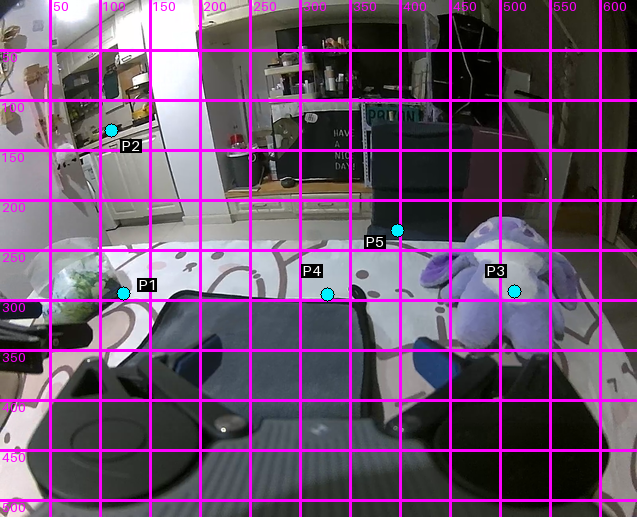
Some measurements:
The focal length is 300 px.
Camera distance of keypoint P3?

11.5 inches

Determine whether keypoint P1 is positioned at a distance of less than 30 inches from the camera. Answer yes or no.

yes

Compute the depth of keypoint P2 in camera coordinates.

79.6 inches

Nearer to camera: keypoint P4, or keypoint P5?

keypoint P4

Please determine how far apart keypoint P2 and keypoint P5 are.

104.6 inches

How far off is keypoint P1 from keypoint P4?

14.5 inches

